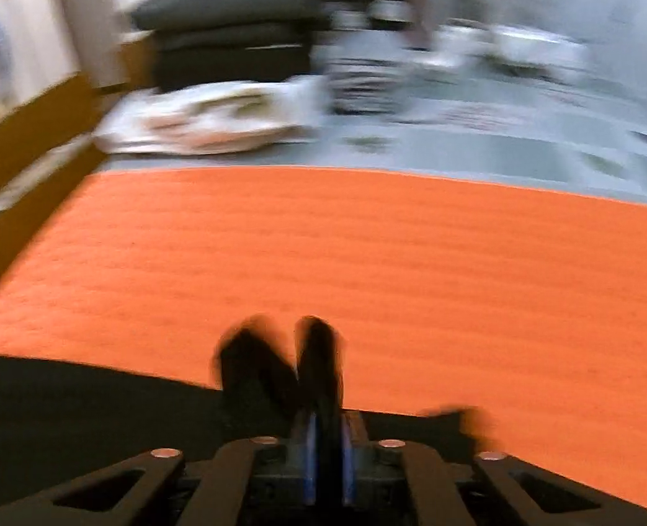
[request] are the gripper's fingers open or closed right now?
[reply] The fingers look closed or almost closed.
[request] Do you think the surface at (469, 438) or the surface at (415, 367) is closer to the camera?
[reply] the surface at (469, 438)
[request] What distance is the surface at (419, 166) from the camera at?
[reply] approx. 495 mm
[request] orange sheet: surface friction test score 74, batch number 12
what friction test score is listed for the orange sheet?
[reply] The orange sheet's friction test score is 74.
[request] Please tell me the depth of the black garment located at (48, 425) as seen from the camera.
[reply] approx. 281 mm
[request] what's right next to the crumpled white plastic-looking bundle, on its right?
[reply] a stack of clear, shiny packages
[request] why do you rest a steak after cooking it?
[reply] Resting lets the juices settle back into the meat so fewer run out when you cut it.
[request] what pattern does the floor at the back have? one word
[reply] Patchwork
